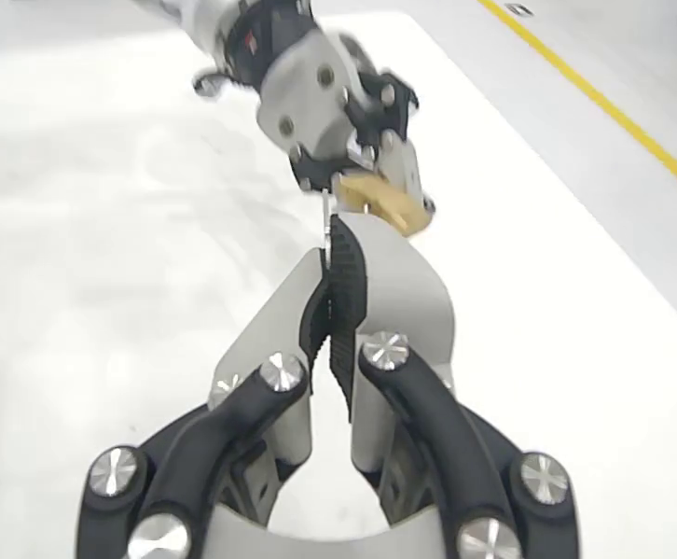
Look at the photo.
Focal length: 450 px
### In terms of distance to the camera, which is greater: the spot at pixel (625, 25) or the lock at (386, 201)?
spot at pixel (625, 25)

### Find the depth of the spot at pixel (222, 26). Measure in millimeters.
265

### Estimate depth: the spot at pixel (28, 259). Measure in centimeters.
34.7

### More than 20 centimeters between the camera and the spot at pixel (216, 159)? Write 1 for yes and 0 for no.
1

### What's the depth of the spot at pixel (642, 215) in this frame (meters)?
1.527

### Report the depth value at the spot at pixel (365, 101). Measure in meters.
0.248

